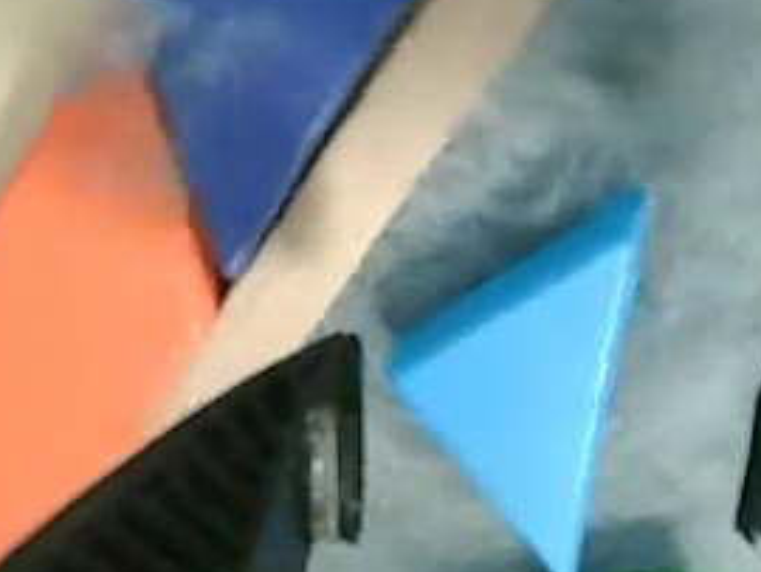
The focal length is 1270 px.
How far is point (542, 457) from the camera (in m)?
0.142
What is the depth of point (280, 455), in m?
0.105
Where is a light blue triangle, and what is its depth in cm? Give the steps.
Pixel: (534, 350)
Opposite edges: (393, 341), (613, 387)
Span in pixels = sqrt((613 - 393)^2 + (387 - 341)^2) = 225 px
True span ≈ 2.5 cm
Distance from the camera = focal length * true span / span in pixels = 1270 * 2.5 / 225 = 14.1 cm
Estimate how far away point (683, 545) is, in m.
0.154
